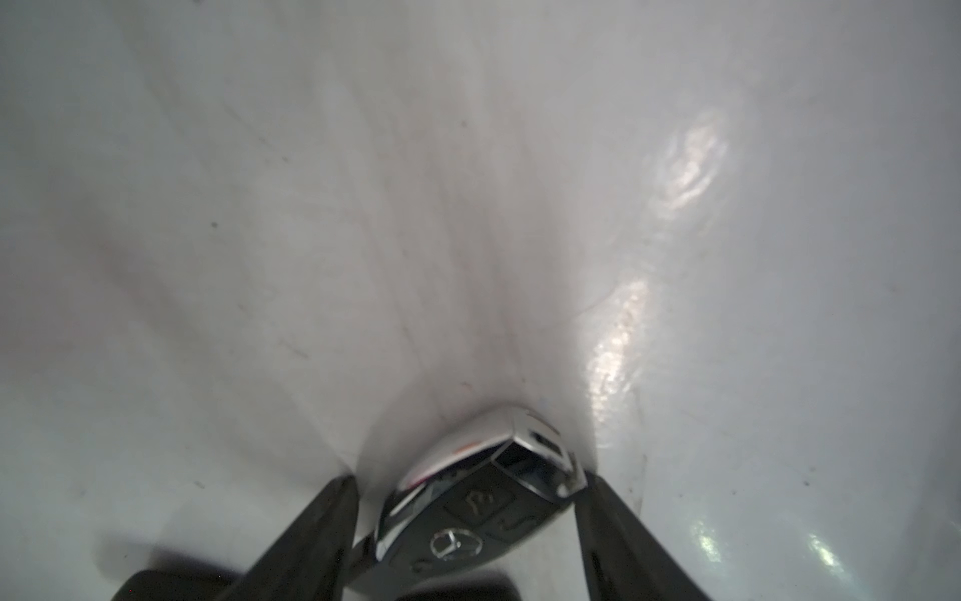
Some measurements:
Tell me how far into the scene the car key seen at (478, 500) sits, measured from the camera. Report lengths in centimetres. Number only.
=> 7.4
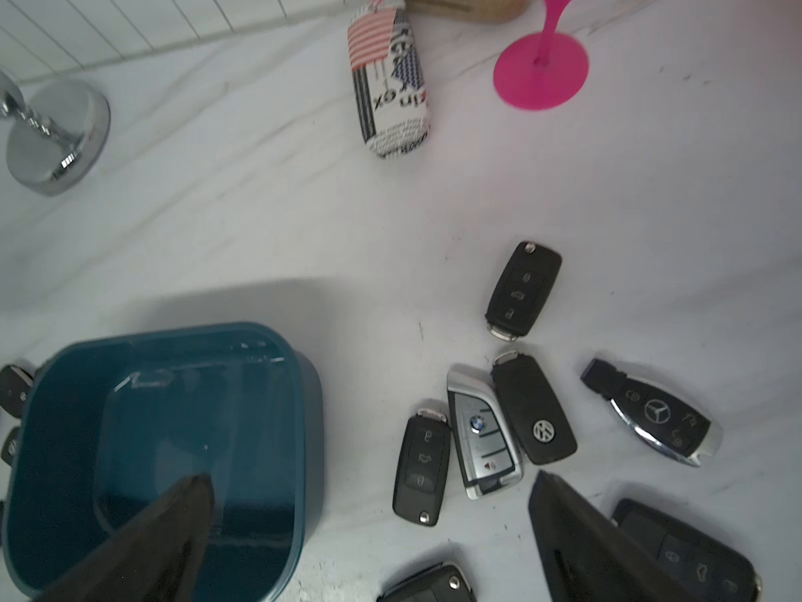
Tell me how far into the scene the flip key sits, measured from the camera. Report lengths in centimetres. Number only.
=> 22.9
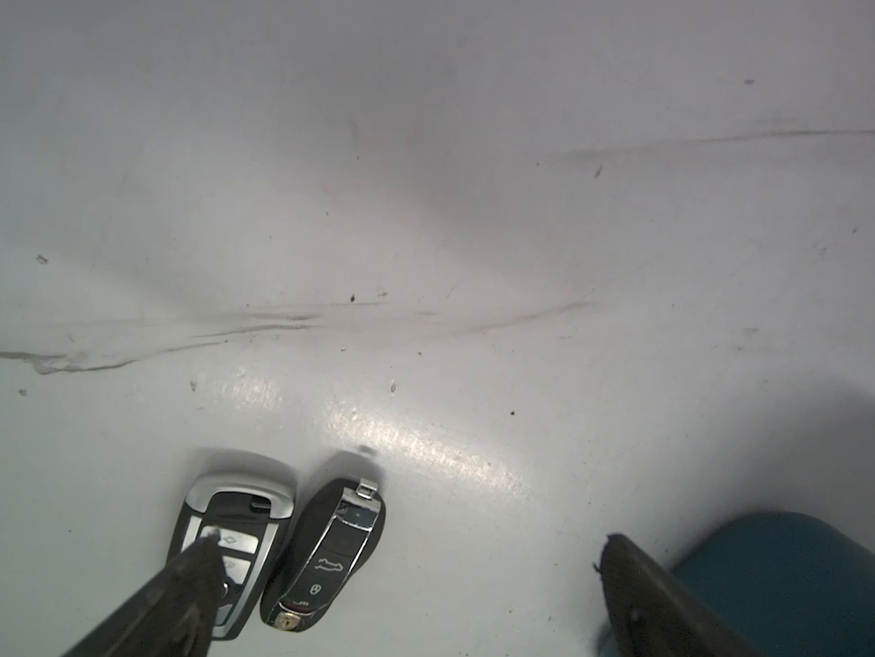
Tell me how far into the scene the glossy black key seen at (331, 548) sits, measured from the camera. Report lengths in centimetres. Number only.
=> 14.6
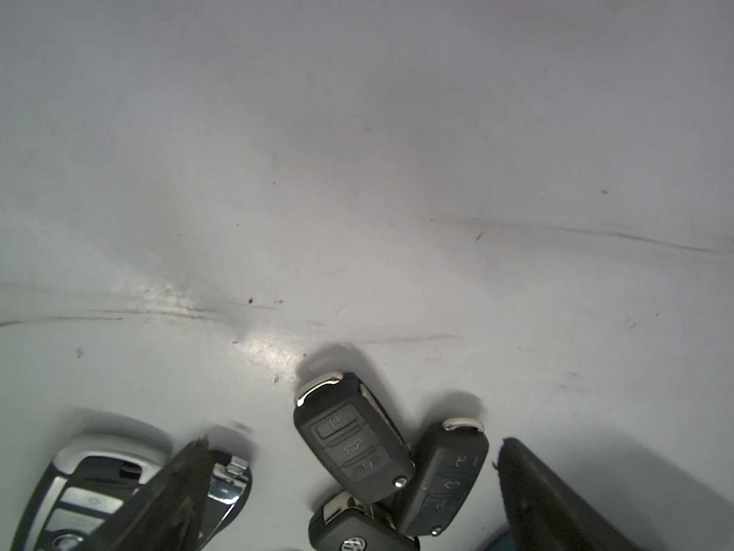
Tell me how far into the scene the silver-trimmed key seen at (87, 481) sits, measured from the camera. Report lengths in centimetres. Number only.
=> 12.1
